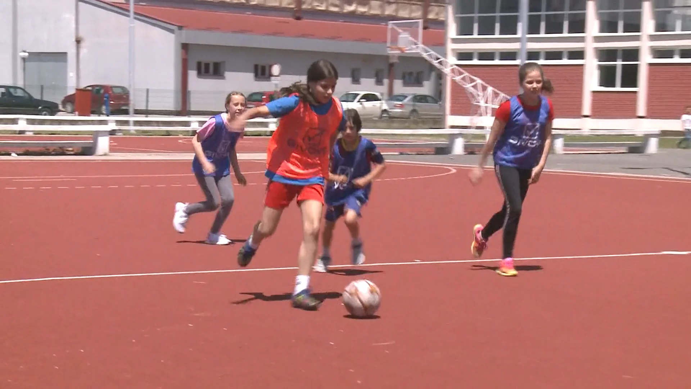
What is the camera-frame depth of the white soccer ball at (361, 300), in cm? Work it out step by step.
Edge pixels: (341, 298), (381, 298)
Actual size across the view ≈ 26.9 cm
Size in the image = 381 − 341 = 40 px
Focal length ≈ 1050 px
Depth = focal length × actual size / size in the image = 1050 × 26.9 / 40 = 706.1 cm
